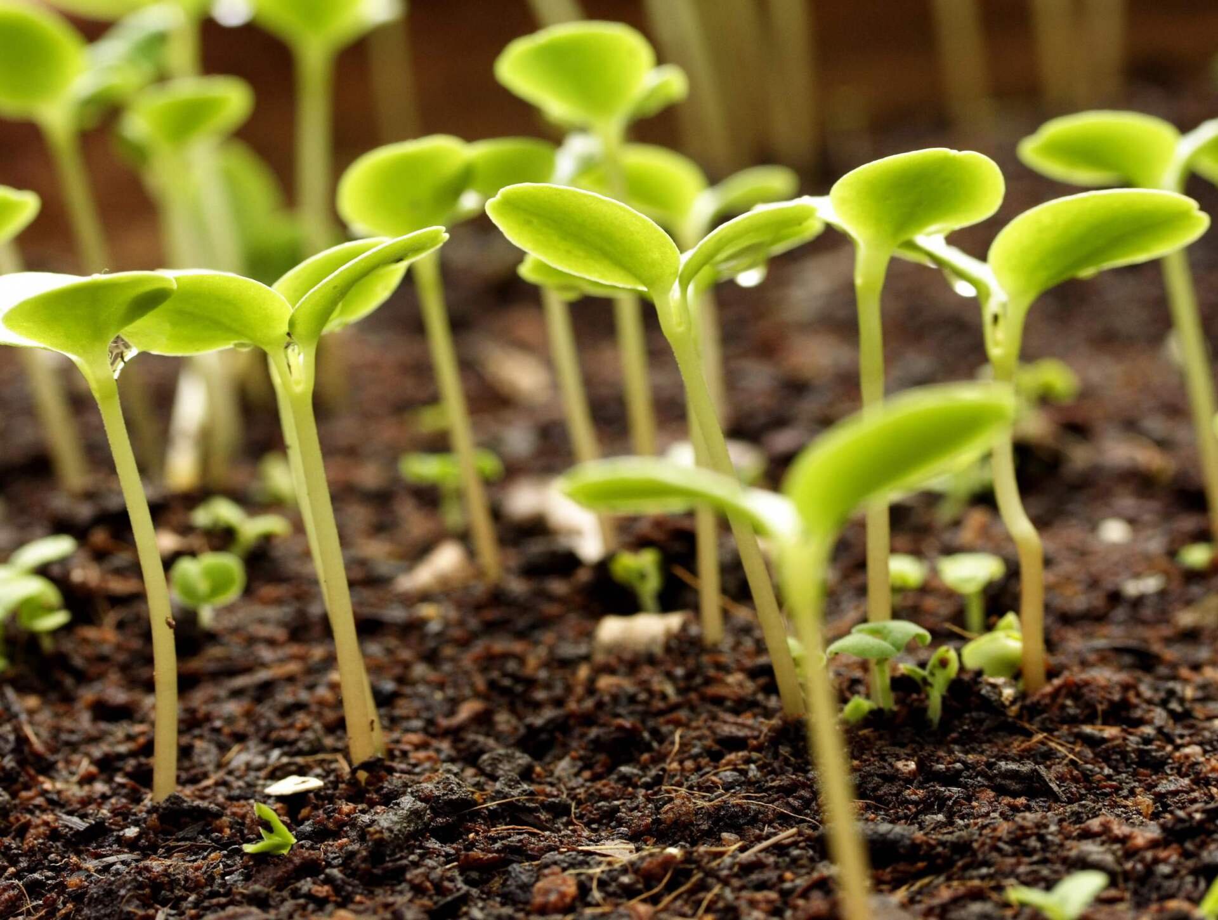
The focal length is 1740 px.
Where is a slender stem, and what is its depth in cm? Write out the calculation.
Location: (151, 586)
Edges: (104, 363), (169, 795)
Apparent size = sqrt((169 - 104)^2 + (795 - 363)^2) = 437 px
Real size ≈ 4.0 cm
Depth = focal length * real size / apparent size = 1740 * 4.0 / 437 = 15.9 cm
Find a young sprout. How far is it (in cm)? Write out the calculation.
Location: (1008, 306)
Edges: (1023, 683), (1078, 197)
Apparent size = sqrt((1078 - 1023)^2 + (683 - 197)^2) = 489 px
Real size ≈ 4.4 cm
Depth = focal length * real size / apparent size = 1740 * 4.4 / 489 = 15.7 cm
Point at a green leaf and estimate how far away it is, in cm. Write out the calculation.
Location: (672, 491)
Edges: (561, 476), (794, 511)
Apparent size = sqrt((794 - 561)^2 + (511 - 476)^2) = 236 px
Real size ≈ 1.7 cm
Depth = focal length * real size / apparent size = 1740 * 1.7 / 236 = 12.5 cm
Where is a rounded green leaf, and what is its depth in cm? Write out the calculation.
Location: (892, 447)
Edges: (792, 499), (1008, 389)
Apparent size = sqrt((1008 - 792)^2 + (499 - 389)^2) = 242 px
Real size ≈ 1.7 cm
Depth = focal length * real size / apparent size = 1740 * 1.7 / 242 = 12.2 cm
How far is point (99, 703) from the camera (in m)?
0.189
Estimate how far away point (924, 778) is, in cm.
15.9
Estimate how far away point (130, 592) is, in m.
0.213
